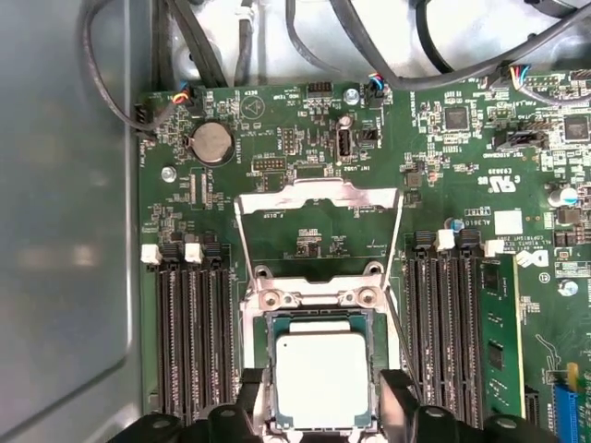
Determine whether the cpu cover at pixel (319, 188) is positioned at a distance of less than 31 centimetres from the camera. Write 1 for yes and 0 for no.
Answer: 1
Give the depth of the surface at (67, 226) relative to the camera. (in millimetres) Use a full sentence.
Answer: The depth of the surface at (67, 226) is 137 millimetres.
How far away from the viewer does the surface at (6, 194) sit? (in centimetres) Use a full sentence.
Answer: The range from the camera to the surface at (6, 194) is 10.9 centimetres.
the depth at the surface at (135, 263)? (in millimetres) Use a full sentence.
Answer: From the viewpoint of this photo, the surface at (135, 263) is 182 millimetres away.
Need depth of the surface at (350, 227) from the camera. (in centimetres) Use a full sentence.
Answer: Relative to the camera, the surface at (350, 227) sits at a depth of 18.2 centimetres.
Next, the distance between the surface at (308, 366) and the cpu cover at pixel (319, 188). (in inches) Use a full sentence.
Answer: The cpu cover at pixel (319, 188) lies at a distance from the surface at (308, 366) of about 3.3 inches.
